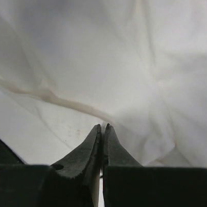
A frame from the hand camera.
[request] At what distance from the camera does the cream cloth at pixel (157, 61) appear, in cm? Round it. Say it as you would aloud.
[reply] Sixteen centimetres
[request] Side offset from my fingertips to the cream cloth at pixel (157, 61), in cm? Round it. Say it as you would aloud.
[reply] Four centimetres to the right
